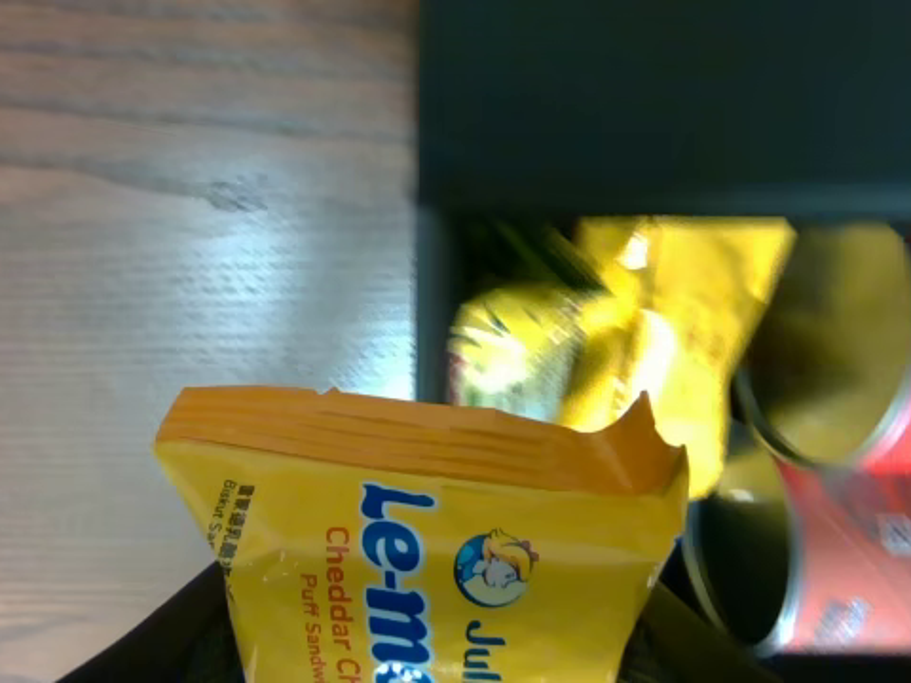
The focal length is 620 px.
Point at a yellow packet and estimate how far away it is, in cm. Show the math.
Location: (443, 537)
Edges: (207, 535), (674, 535)
Apparent span = 674 - 207 = 467 px
Real span ≈ 5.1 cm
Distance from the camera = focal length · real span / apparent span = 620 · 5.1 / 467 = 6.8 cm
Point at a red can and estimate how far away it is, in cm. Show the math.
Location: (881, 382)
Edges: (879, 471), (890, 231)
Apparent span = √((890 - 879)² + (471 - 231)²) = 240 px
Real span ≈ 5.2 cm
Distance from the camera = focal length · real span / apparent span = 620 · 5.2 / 240 = 13.4 cm
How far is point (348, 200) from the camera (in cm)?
16.5
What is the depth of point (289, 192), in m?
0.16
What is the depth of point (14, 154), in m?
0.16
